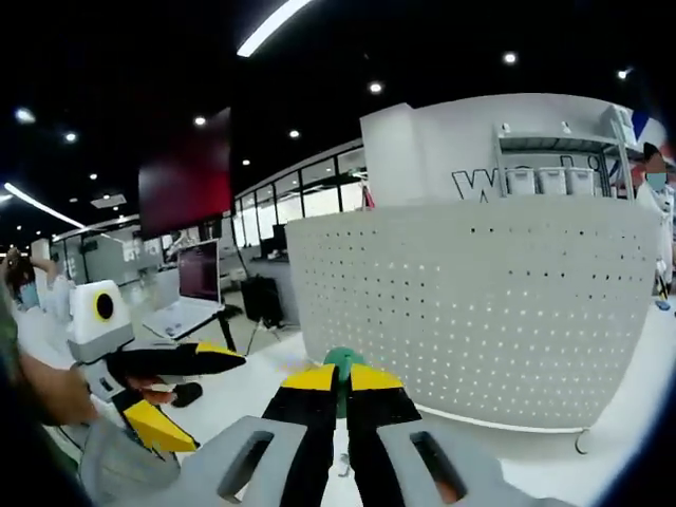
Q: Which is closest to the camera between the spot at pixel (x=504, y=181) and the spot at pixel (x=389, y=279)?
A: spot at pixel (x=389, y=279)
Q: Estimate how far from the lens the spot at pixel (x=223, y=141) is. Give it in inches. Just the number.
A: 20.6
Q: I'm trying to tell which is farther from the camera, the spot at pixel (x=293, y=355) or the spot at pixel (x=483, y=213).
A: spot at pixel (x=293, y=355)
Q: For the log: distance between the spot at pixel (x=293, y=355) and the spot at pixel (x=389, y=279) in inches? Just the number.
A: 16.2
